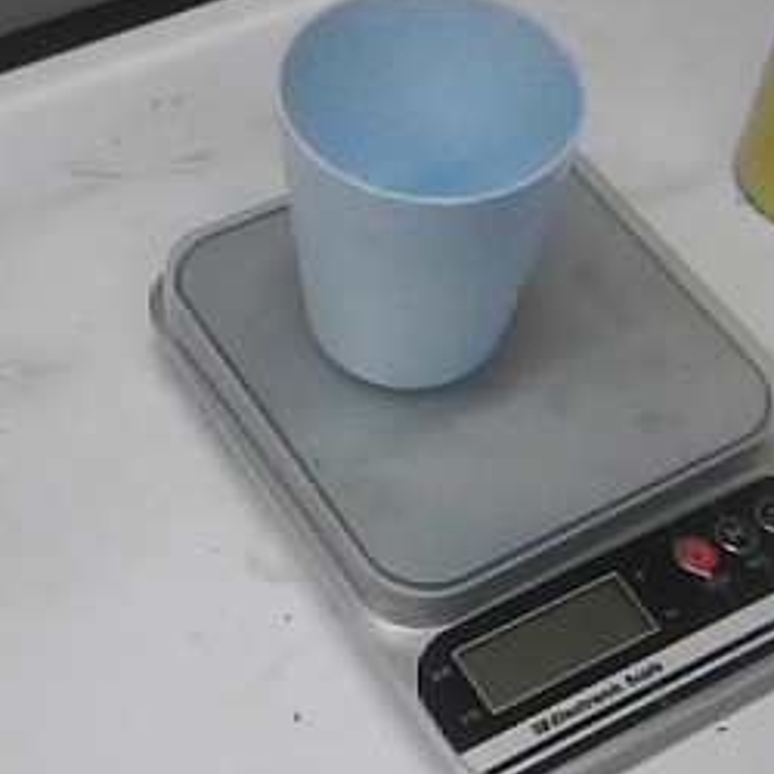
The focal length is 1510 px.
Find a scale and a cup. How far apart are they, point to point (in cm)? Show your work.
Scale: pixel (586, 543), depth ≈ 41.4 cm
Cup: pixel (425, 100), depth ≈ 40.6 cm
Offset across the image ≈ 12.6 cm
Depth offset = 41.4 - 40.6 = 0.8 cm
Distance = √(offset across the image² + depth offset²) = √(12.6² + 0.8²) = 12.6 cm
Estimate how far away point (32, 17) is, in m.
0.541
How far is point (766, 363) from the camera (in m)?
0.442
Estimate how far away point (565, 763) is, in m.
0.387
